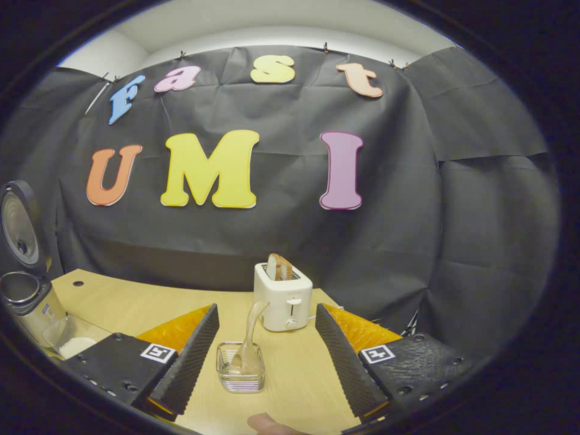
Q: Tell which is farther away: the point at 240,374 or the tabletop at 147,311. Return JSON.
A: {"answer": "tabletop"}
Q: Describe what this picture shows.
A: A fisheye view shows a black gripper's two jaws over a light wooden table with a white toaster holding bread and a small wire basket with a utensil in it, in front of a black cloth backdrop with colorful letters.
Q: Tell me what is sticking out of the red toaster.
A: The toaster is white; bread is sticking out of it.
Q: Tell me the distance from the viewpoint to point 335,269. Report lengths in meters. Return JSON.
A: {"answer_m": 0.709}
Q: How far into the scene is point 142,248, counting from the camera (meters)? Return JSON.
A: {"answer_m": 0.595}
